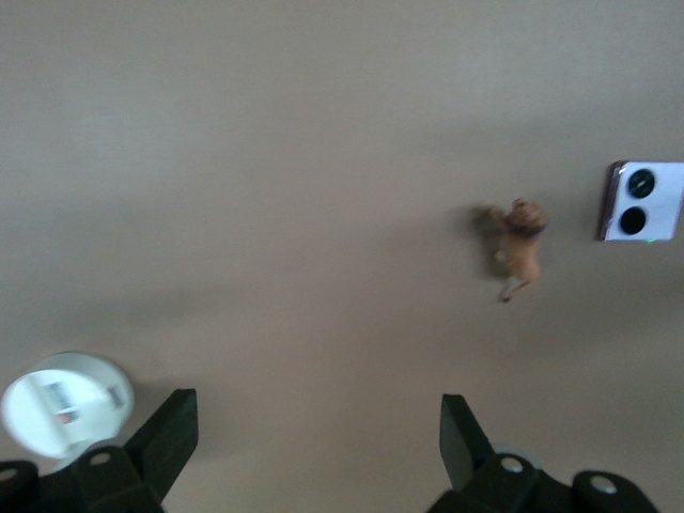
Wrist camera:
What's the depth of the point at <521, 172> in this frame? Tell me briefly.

43.4 cm.

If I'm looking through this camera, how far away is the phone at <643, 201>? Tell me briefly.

About 43.5 cm.

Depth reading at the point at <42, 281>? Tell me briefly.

43.3 cm, roughly.

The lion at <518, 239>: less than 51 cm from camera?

Yes

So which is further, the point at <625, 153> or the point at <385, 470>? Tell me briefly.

The point at <385, 470> is farther.

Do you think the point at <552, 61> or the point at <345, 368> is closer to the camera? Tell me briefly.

The point at <552, 61> is nearer.

